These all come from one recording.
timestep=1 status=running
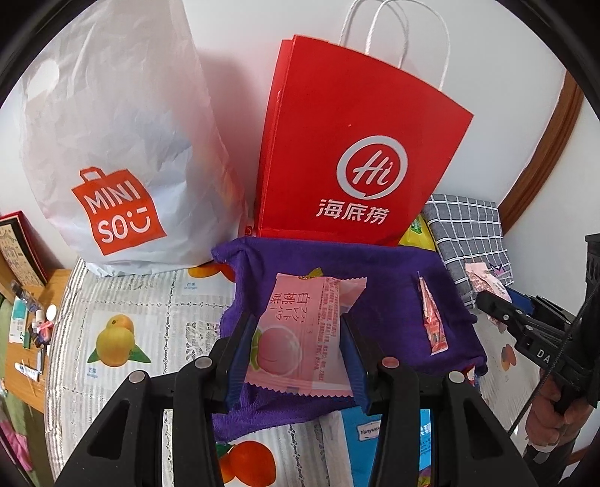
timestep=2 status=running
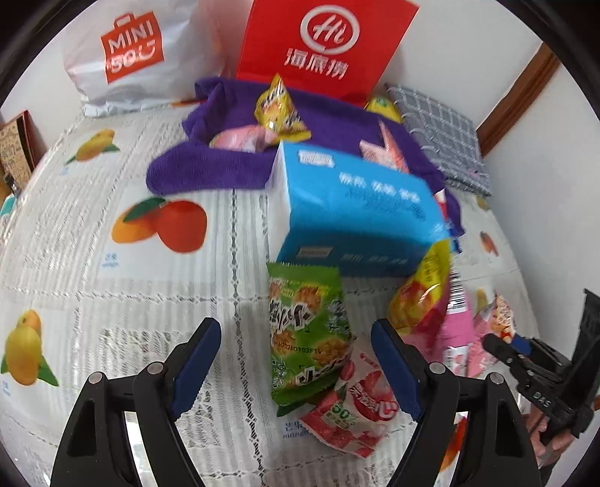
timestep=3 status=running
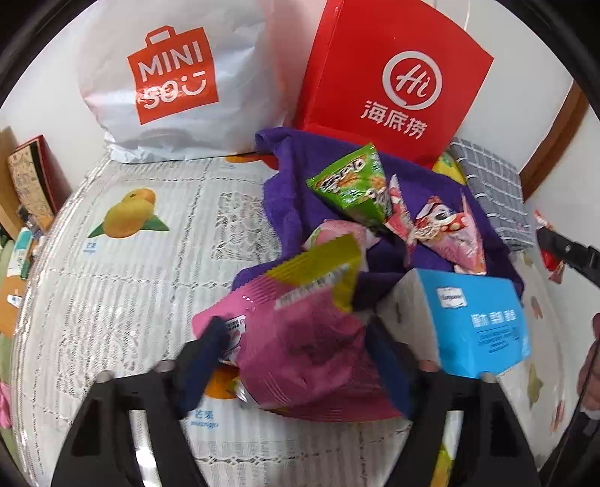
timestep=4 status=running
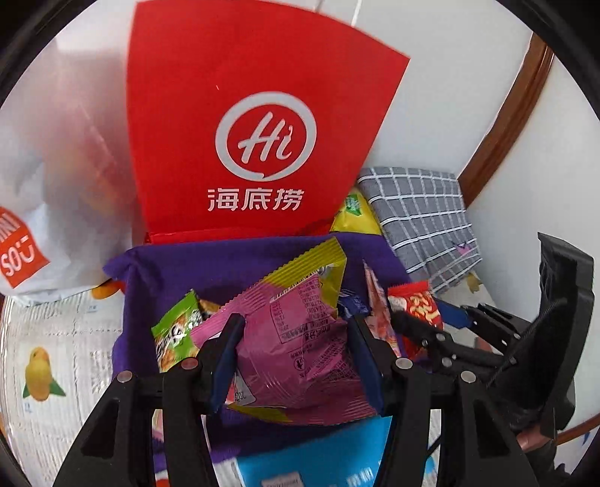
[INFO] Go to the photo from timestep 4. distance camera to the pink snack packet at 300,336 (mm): 98
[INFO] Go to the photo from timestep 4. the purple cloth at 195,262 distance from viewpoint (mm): 233
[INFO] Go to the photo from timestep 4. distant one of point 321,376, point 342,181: point 342,181
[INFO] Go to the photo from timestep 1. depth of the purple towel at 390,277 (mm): 330
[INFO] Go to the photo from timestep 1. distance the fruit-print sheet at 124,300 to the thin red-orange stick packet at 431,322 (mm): 407
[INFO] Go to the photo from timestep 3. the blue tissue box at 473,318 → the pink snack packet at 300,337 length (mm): 118
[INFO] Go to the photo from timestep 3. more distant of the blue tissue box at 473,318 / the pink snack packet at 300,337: blue tissue box
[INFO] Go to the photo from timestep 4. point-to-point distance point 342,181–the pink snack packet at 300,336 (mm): 186
